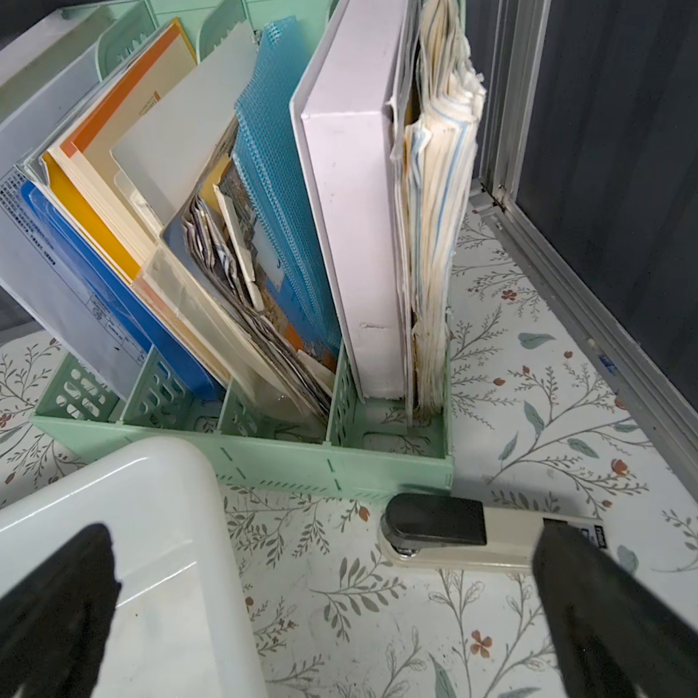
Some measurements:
* **the stapler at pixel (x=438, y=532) lateral side vs the fingertips:** Right.
* **remaining stroke from the jaw tips to the stapler:** 13.5 cm.
